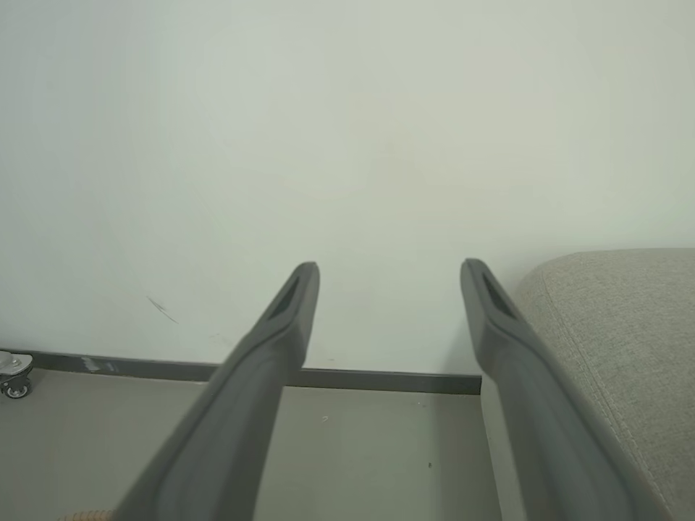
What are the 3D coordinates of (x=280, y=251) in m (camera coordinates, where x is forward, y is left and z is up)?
(0.502, 0.091, 0.013)

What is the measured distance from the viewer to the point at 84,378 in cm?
70.9

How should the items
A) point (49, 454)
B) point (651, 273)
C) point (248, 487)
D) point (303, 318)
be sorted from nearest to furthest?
1. point (248, 487)
2. point (303, 318)
3. point (651, 273)
4. point (49, 454)

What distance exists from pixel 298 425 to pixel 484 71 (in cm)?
55.9

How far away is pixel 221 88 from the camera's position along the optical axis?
396 millimetres

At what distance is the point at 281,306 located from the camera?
90mm

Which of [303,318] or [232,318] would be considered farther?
[232,318]

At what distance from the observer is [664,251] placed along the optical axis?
0.366 m

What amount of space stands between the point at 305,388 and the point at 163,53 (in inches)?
20.98

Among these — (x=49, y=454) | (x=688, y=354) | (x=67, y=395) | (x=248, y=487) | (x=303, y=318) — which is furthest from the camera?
(x=67, y=395)

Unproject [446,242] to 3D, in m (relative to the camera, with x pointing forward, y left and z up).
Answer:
(0.452, -0.127, 0.024)

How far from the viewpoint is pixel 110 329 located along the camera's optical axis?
64.8 cm

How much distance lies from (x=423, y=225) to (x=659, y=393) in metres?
0.284

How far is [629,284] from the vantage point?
0.992 ft

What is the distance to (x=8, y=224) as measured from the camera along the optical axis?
551 millimetres

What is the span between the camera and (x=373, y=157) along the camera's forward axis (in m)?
0.408

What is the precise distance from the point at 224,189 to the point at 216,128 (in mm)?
76

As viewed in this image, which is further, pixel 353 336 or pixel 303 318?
pixel 353 336

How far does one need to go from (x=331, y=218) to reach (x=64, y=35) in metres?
0.351

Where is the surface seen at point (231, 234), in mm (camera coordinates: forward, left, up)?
(498, 156, 36)

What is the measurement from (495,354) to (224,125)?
418 mm

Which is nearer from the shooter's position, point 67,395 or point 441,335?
point 441,335

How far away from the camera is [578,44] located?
12.38 inches
